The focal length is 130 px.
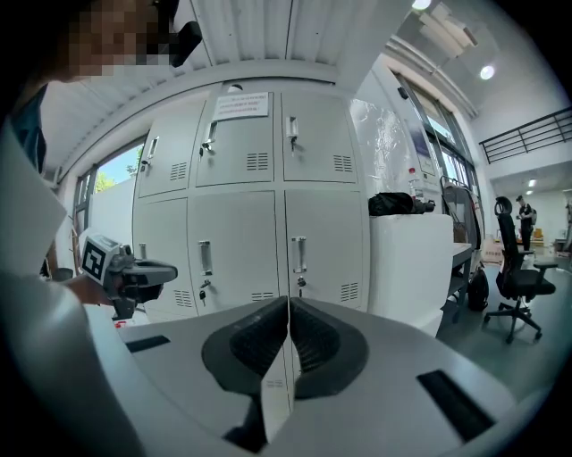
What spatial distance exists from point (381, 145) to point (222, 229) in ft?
2.71

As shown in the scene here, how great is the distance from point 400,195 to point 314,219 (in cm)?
33.5

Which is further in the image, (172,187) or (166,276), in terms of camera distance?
(172,187)

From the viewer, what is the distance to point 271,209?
41.3 centimetres

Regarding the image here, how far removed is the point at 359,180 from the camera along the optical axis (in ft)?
1.47

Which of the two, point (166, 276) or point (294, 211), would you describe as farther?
point (294, 211)

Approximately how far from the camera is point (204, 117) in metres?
0.40

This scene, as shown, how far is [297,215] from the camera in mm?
419

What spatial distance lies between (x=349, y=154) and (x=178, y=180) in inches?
25.12

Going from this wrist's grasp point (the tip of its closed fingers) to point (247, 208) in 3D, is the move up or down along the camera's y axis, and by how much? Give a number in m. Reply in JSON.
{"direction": "up", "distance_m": 0.118}

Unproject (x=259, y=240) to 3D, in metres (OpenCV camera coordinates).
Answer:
(-0.089, 0.034, 0.406)

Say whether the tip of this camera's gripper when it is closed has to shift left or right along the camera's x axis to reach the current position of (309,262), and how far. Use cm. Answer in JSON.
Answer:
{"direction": "right", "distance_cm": 7.4}

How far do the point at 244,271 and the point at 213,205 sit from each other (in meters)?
0.23

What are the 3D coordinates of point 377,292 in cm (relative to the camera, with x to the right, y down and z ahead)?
(34.9, 24.7, 44.5)

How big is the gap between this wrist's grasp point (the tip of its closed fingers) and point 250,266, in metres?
0.32

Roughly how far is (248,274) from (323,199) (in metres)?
0.34

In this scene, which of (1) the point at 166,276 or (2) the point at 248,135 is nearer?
(1) the point at 166,276

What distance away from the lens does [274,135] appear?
1.384 ft

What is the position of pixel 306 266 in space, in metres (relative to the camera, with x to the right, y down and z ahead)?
(0.055, 0.116, 0.411)

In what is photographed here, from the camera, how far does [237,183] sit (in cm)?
40.7

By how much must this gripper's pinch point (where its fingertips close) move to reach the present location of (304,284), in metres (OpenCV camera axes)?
(0.054, 0.111, 0.276)

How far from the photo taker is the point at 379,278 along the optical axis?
0.45 m

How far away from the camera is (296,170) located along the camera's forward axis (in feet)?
1.39

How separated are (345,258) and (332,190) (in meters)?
0.23

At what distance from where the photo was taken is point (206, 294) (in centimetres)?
38.3
